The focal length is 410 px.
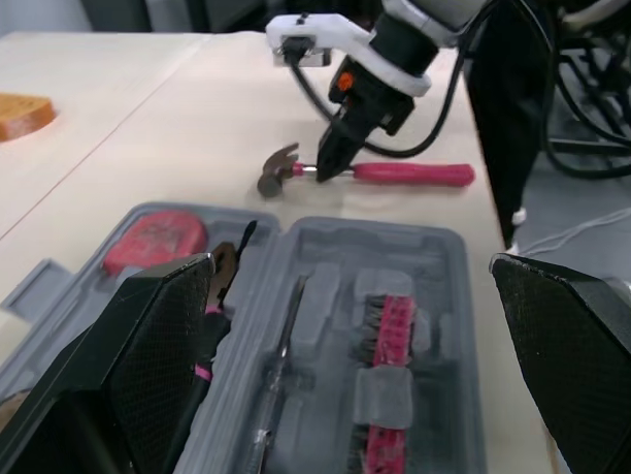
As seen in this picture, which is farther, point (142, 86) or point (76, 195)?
point (142, 86)

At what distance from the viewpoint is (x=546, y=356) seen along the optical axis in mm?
80

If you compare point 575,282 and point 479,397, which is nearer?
point 575,282

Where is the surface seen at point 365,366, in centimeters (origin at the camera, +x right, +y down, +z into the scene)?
(2.7, 6.9, 22.1)

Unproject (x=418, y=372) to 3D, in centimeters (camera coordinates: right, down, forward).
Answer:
(5.4, 7.1, 21.6)

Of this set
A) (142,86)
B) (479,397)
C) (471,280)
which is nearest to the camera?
(479,397)

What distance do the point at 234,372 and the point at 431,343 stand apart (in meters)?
0.108

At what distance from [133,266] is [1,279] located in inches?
4.23

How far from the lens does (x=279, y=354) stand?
226 millimetres

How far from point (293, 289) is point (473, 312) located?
0.355 feet

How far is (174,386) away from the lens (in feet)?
0.250

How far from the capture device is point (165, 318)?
0.237 feet

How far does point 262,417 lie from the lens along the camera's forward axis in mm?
203

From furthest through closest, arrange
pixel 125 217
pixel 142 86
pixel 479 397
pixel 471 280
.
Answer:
1. pixel 142 86
2. pixel 125 217
3. pixel 471 280
4. pixel 479 397

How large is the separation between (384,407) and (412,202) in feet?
0.591

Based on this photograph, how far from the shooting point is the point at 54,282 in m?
0.255

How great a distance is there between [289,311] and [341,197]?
0.128 metres

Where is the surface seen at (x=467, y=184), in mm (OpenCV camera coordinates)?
(130, -45, 350)

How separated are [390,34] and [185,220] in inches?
7.49

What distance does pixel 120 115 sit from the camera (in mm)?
481

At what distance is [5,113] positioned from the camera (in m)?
0.443

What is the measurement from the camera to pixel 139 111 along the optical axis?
487 millimetres

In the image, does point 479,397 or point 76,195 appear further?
point 76,195
